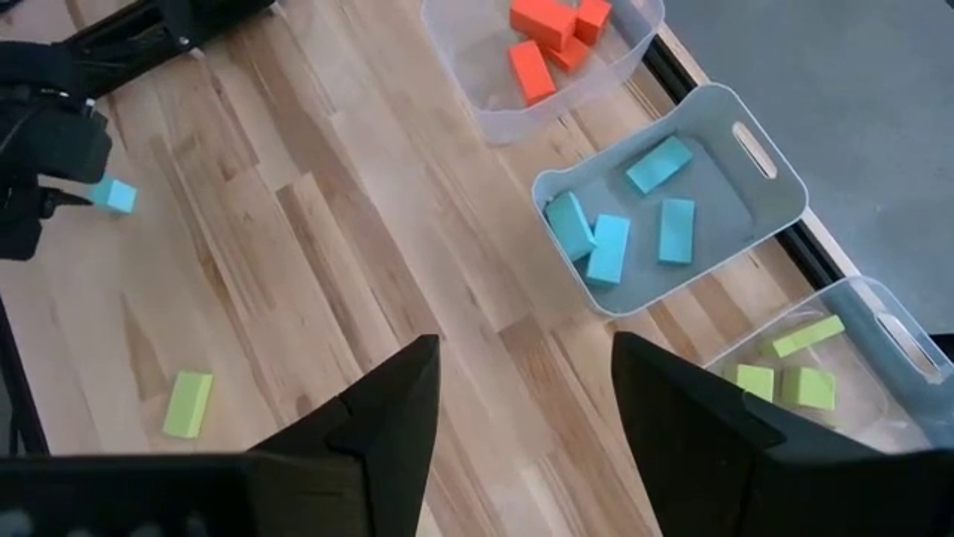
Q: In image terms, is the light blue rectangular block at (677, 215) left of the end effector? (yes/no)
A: no
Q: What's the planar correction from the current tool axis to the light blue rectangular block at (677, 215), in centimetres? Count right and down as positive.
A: [16.9, 5.6]
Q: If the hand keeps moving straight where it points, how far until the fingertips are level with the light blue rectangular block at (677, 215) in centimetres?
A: 34.8
